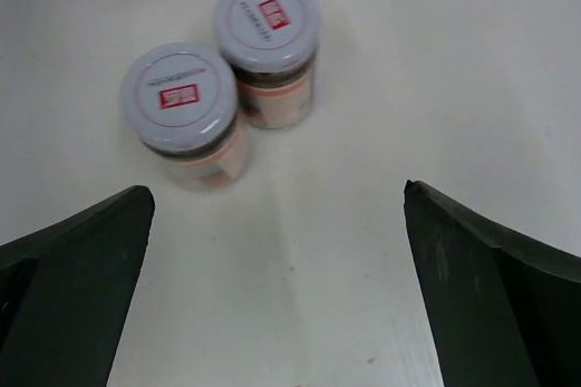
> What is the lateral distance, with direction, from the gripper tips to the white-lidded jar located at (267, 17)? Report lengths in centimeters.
Left by 0.9 cm
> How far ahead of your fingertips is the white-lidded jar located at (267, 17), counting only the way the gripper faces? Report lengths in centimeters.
13.3 cm
